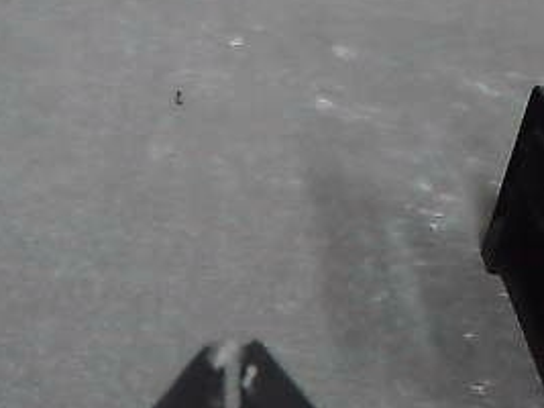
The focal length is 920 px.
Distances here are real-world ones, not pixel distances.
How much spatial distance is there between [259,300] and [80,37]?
0.242m

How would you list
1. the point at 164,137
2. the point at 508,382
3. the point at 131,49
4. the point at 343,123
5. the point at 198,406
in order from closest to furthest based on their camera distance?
the point at 198,406 → the point at 508,382 → the point at 164,137 → the point at 343,123 → the point at 131,49

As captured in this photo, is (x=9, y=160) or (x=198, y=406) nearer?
(x=198, y=406)

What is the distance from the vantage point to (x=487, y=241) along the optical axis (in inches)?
14.97

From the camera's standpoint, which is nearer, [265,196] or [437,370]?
[437,370]

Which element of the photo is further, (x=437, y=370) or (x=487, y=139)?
(x=487, y=139)

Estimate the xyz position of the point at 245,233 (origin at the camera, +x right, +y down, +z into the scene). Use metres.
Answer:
(-0.011, 0.012, 0.377)

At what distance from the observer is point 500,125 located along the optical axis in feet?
1.608

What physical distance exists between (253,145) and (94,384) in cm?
17.2

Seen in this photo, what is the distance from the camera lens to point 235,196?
40.0 centimetres

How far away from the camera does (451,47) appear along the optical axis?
570mm

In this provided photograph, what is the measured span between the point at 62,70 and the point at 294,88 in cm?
12.4

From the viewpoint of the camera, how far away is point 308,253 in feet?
1.214

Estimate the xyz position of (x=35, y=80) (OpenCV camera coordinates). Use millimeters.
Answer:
(-121, -63, 467)

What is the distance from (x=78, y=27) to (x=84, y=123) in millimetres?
114

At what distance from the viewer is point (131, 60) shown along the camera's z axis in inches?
19.69

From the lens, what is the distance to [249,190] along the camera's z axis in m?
0.404

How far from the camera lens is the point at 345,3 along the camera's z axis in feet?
2.013

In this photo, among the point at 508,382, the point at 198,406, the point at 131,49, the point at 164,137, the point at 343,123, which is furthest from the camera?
the point at 131,49

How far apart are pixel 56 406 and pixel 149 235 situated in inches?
3.79

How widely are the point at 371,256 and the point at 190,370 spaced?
26.6cm

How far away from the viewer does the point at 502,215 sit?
37.2 centimetres

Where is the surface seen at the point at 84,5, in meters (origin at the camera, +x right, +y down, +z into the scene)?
(-0.115, -0.123, 0.560)
